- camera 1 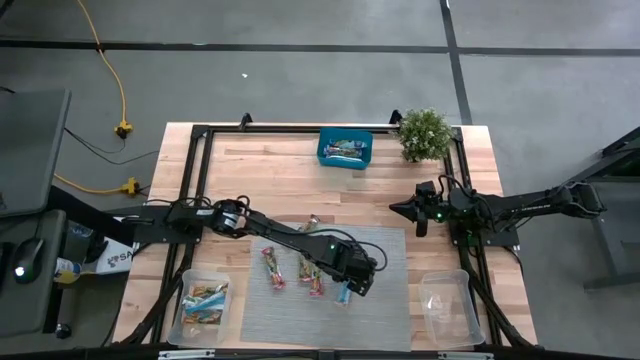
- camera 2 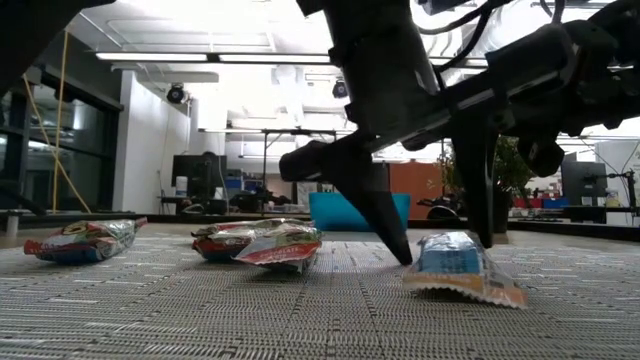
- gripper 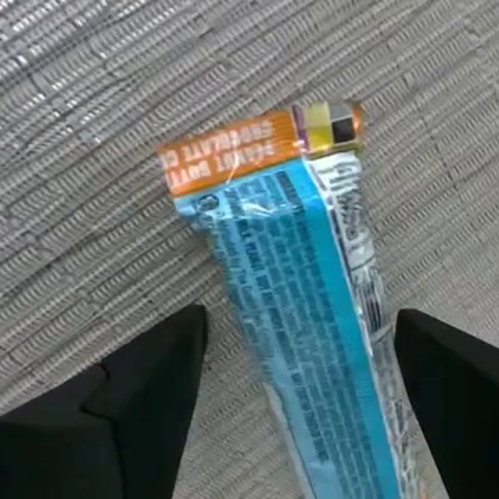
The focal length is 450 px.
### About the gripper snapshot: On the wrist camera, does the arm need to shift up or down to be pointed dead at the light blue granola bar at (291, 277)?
Up.

